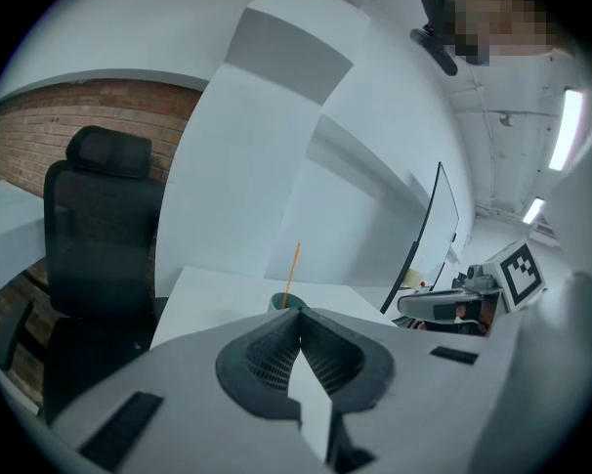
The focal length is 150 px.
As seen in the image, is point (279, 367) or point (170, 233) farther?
point (170, 233)

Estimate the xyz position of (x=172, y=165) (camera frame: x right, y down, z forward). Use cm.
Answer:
(-38.2, -22.1, 34.9)

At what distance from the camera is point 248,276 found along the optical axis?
0.543 metres

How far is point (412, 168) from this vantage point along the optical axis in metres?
0.791

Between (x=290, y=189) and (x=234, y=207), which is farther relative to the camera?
(x=290, y=189)

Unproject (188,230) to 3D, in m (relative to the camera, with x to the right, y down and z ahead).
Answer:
(-0.353, -0.022, 0.419)

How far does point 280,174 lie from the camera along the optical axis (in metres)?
0.483

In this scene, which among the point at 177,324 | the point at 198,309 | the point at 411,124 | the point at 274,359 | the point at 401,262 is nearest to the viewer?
the point at 274,359

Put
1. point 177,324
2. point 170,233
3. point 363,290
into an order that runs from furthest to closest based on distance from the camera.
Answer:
1. point 363,290
2. point 170,233
3. point 177,324

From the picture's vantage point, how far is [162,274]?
1.353 ft

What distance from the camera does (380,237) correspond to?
105.5 cm

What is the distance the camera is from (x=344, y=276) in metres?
1.015

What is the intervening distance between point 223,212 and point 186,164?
19.4cm

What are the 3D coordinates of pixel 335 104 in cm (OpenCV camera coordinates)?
(17.0, -57.1, 49.2)

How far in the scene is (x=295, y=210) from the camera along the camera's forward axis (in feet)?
2.427

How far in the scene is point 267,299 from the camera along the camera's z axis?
44.4 cm

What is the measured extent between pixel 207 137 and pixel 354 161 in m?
0.759

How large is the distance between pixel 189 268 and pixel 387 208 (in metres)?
1.236

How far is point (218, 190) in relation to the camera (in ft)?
1.391

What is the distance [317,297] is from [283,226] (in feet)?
1.244

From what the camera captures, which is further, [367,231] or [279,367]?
[367,231]

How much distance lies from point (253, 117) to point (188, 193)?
1.062 ft

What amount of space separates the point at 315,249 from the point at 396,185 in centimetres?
72.7
